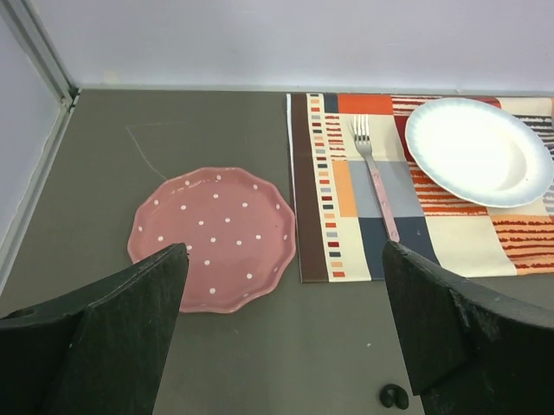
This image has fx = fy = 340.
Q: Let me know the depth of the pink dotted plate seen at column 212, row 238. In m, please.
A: Around 0.414 m
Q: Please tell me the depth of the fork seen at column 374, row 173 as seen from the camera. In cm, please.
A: Around 48.6 cm
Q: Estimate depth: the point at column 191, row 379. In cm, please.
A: Around 33.8 cm
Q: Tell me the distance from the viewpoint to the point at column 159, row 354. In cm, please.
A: Around 11.9 cm
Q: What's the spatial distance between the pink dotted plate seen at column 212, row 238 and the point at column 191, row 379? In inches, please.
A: Around 6.1 in
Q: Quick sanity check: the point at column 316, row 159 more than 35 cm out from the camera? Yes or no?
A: Yes
